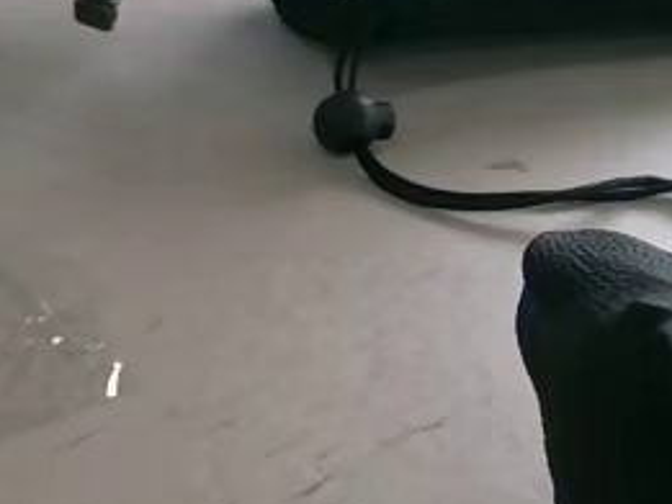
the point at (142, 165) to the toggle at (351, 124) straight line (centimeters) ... 5.1
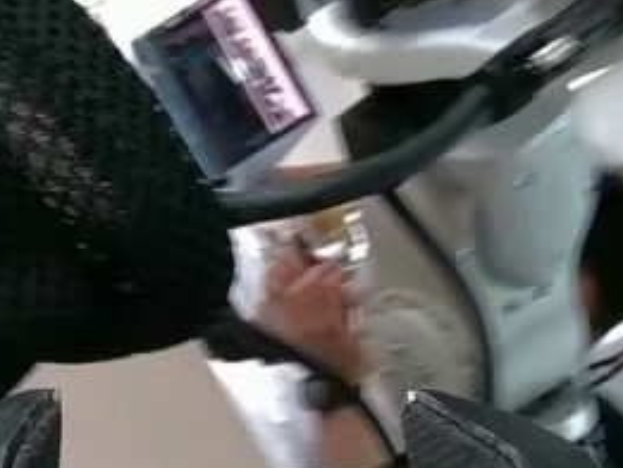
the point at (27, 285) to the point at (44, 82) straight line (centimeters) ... 2.5
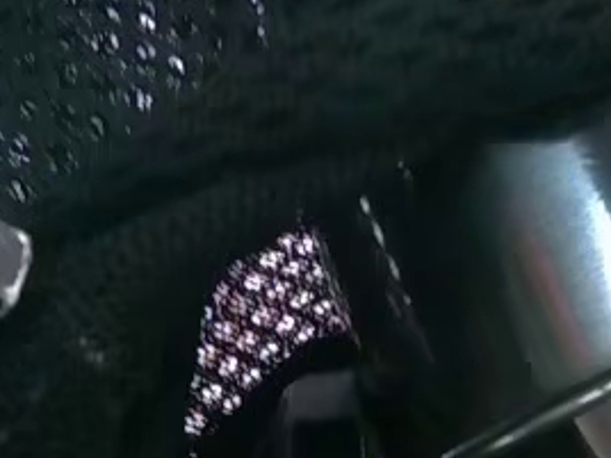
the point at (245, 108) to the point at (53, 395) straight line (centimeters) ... 2.6
